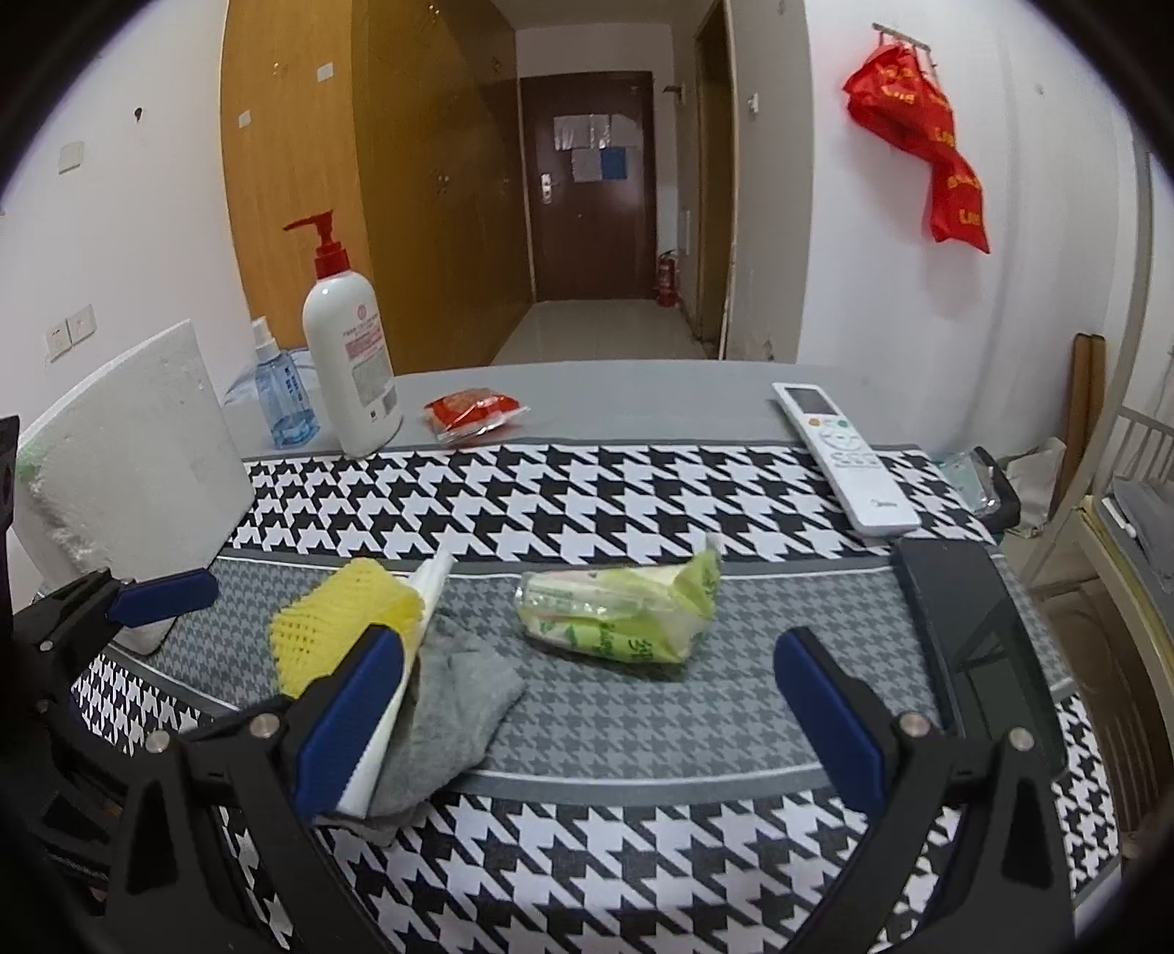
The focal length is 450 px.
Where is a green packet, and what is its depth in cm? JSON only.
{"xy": [633, 614], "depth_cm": 17.2}
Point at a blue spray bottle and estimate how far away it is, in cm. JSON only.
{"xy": [287, 409], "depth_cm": 34.7}
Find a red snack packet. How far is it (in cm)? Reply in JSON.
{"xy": [462, 415], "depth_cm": 32.5}
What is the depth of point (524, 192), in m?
2.983
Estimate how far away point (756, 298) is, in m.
1.474
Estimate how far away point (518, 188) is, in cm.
280.9
